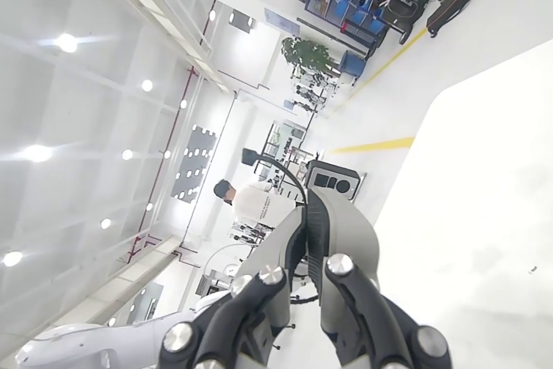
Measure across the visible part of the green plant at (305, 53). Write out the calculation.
Actual size ≈ 110.4 cm
Edge pixels: (282, 47), (331, 60)
Size in the image = √((331 - 282)² + (60 - 47)²) = 51 px
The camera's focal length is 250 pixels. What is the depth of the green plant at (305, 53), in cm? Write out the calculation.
Distance = focal length × actual size / size in the image = 250 × 110.4 / 51 = 541.2 cm
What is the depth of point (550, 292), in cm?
29.9
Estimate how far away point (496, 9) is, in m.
1.74
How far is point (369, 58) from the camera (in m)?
4.89
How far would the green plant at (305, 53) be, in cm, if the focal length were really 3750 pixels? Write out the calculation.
Distance = focal length × actual size / size in the image = 3750 × 110.4 / 51 = 8117.6 cm
